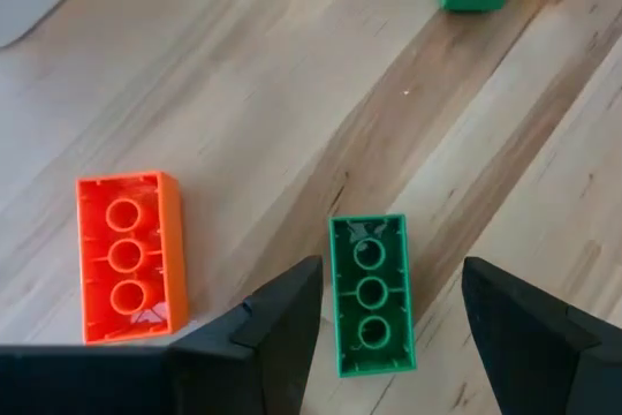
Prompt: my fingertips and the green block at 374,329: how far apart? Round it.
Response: 6 cm

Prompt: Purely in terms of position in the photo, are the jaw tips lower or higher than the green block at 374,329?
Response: higher

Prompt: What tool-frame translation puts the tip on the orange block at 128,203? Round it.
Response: 11 cm to the left, 1 cm up, 4 cm forward

